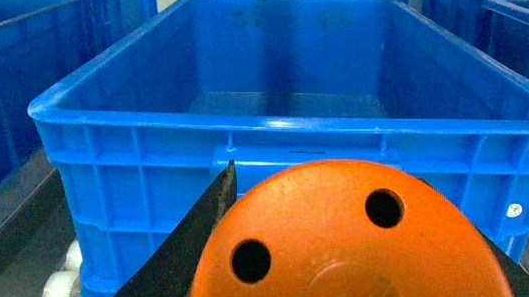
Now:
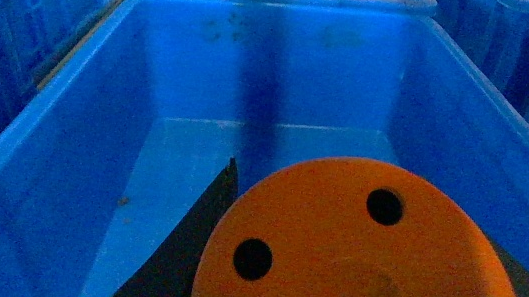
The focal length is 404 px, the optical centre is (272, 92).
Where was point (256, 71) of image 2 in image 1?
[274, 49]
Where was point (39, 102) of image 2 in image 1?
[142, 28]
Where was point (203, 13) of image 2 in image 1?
[234, 6]
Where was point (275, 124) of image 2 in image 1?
[290, 93]
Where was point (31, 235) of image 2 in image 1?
[140, 98]
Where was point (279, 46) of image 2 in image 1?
[290, 28]
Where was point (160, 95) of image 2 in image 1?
[203, 72]
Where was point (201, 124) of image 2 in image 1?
[233, 94]
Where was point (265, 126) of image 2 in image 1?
[282, 95]
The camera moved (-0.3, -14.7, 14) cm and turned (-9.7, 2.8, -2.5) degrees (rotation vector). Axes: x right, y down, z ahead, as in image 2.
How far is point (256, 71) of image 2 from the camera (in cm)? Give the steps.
Same point in image 1: (274, 49)
Lens distortion: small
Corrected for the turn = (274, 49) rotated by (9.7, -2.8, 2.5) degrees = (257, -22)
Parallax in y = -22 − 71 = -93 px
Pixels from centre = -22 − 92 = -114 px
Depth = (focal length × move down − pixels from centre × move ahead) ÷ parallax = (404 × (-14.7) − (-114) × 14) ÷ (-93) = (-5938.8 − (-1596)) ÷ (-93) = -4342.8 ÷ (-93) = 46.7 cm
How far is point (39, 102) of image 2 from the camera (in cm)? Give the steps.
Same point in image 1: (142, 28)
Lens distortion: small
Corrected for the turn = (142, 28) rotated by (9.7, -2.8, 2.5) degrees = (118, -53)
Parallax in y = -53 − 102 = -155 px
Pixels from centre = -53 − 92 = -145 px
Depth = (focal length × move down − pixels from centre × move ahead) ÷ parallax = (404 × (-14.7) − (-145) × 14) ÷ (-155) = (-5938.8 − (-2030)) ÷ (-155) = -3908.8 ÷ (-155) = 25.2 cm
